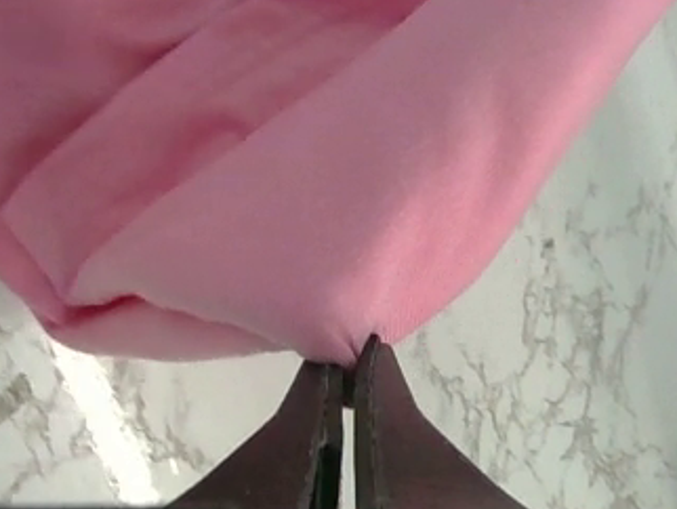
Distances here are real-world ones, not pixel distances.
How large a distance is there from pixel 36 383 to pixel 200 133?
0.331 feet

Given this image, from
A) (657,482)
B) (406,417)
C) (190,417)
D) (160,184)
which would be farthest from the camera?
(657,482)

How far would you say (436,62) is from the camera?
0.176 meters

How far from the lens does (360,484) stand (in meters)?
0.089

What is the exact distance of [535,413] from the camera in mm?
440

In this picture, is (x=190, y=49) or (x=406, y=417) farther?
(x=190, y=49)

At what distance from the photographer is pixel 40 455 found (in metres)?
0.281

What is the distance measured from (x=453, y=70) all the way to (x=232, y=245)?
0.059m

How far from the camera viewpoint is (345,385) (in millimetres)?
125

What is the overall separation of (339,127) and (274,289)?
0.043 m

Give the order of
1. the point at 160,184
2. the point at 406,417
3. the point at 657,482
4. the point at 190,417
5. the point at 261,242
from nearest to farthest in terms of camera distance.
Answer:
1. the point at 406,417
2. the point at 261,242
3. the point at 160,184
4. the point at 190,417
5. the point at 657,482

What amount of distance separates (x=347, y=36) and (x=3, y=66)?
0.126m

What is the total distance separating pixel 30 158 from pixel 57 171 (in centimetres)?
1.1

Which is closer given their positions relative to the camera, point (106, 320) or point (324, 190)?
point (324, 190)

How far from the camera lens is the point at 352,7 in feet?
1.076

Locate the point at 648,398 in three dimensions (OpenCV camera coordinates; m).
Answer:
(0.193, 0.090, 0.507)

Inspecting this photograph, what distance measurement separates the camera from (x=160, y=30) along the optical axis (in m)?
0.288

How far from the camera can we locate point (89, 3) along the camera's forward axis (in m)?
0.274

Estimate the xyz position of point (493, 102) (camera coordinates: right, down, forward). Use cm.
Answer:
(3.2, -3.1, 17.0)

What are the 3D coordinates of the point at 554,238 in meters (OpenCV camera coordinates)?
(0.116, -0.008, 0.441)

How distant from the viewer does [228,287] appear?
0.505 ft

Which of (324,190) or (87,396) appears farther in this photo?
(87,396)

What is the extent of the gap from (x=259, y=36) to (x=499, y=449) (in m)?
0.243
